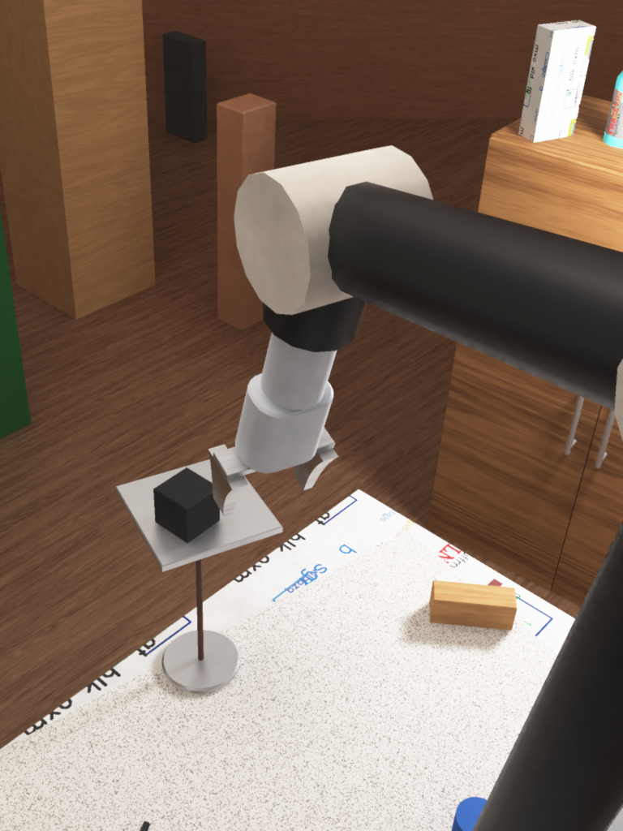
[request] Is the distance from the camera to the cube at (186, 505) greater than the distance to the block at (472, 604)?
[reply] no
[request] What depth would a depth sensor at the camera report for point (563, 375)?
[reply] 41.0 cm
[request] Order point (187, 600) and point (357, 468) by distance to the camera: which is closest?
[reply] point (187, 600)
